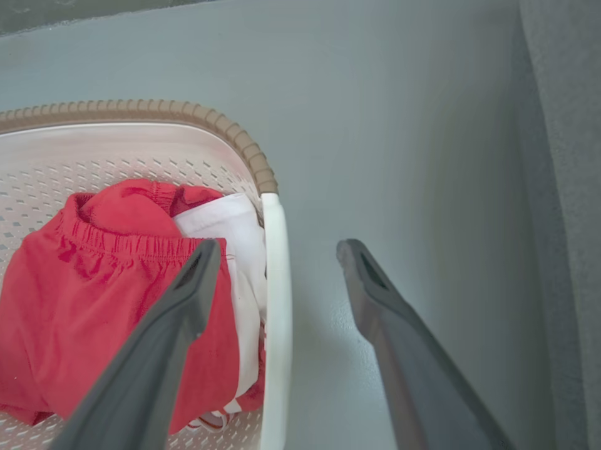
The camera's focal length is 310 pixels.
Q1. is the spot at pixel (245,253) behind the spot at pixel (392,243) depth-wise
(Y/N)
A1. N

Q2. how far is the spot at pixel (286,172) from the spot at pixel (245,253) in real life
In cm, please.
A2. 23.2

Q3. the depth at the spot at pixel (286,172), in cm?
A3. 41.9

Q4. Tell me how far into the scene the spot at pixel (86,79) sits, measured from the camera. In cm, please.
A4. 49.5

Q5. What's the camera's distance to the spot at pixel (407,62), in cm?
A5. 45.1

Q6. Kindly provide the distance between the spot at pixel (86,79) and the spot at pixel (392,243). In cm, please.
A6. 57.3

